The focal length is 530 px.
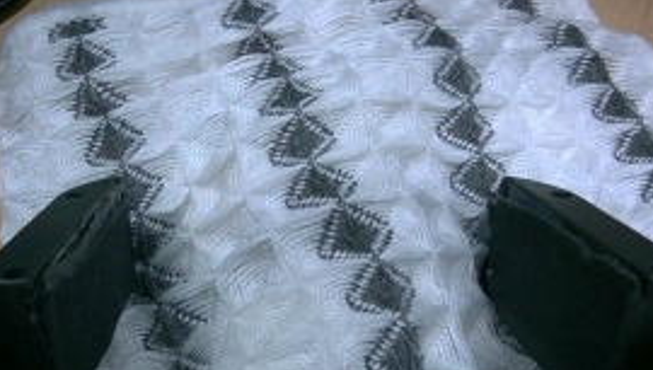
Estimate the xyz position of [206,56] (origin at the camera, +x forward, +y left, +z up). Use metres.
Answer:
(0.113, 0.026, 0.027)

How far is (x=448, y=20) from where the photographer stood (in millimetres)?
129

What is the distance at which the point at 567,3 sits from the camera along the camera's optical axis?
139mm

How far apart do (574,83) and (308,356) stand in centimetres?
7.4

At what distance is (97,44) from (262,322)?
0.072 m

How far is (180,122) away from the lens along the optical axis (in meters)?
0.105

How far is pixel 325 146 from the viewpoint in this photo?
99mm

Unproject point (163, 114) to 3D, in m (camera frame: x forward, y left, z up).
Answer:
(0.105, 0.033, 0.014)

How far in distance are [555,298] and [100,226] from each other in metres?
0.064

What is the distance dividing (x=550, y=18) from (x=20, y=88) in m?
0.119

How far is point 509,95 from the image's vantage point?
10.7 centimetres

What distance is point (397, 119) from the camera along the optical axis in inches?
4.16

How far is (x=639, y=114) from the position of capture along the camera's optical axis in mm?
106

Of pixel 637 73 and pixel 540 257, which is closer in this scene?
pixel 540 257

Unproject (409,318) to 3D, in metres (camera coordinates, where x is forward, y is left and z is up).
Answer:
(0.078, -0.012, -0.020)

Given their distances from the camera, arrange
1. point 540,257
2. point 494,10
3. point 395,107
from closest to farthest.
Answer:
point 540,257 → point 395,107 → point 494,10

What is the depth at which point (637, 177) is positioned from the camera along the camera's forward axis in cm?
10.0

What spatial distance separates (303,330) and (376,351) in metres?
0.011

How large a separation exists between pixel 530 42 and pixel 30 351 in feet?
0.362

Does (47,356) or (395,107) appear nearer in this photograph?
(47,356)

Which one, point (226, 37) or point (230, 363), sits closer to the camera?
point (230, 363)

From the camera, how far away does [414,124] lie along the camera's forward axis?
0.103 m

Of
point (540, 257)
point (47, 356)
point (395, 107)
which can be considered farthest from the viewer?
point (395, 107)
